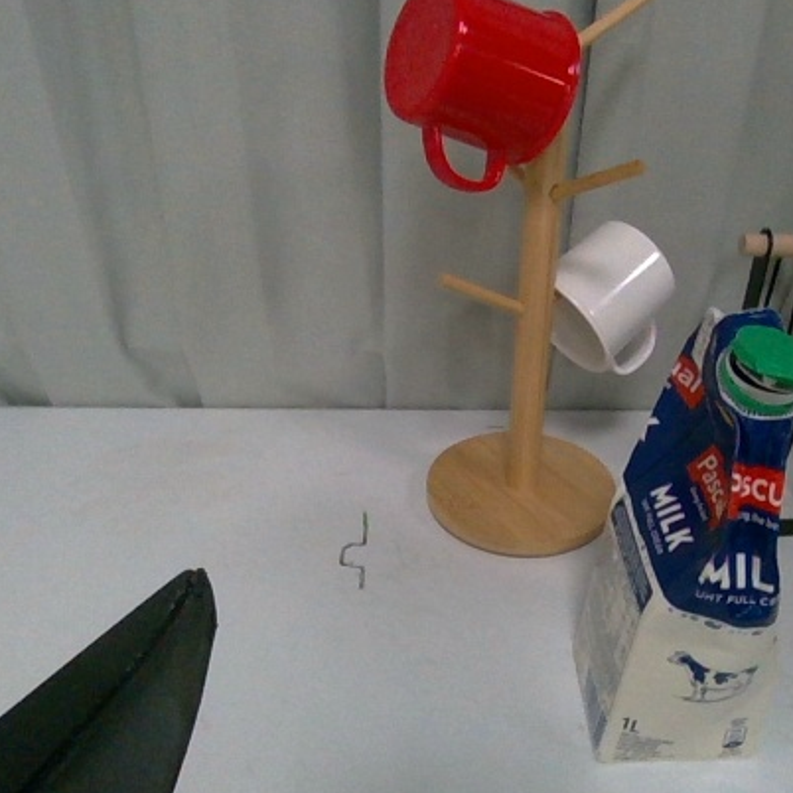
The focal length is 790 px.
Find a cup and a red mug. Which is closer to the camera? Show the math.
Cup: at (614, 281), depth ≈ 46.0 cm
Red mug: at (482, 70), depth ≈ 34.6 cm
Comparison: 34.6 < 46.0
Answer: red mug
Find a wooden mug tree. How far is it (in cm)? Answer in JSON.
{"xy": [517, 490], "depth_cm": 52.3}
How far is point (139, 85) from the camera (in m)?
0.474
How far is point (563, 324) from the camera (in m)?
0.492
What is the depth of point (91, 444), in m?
0.591
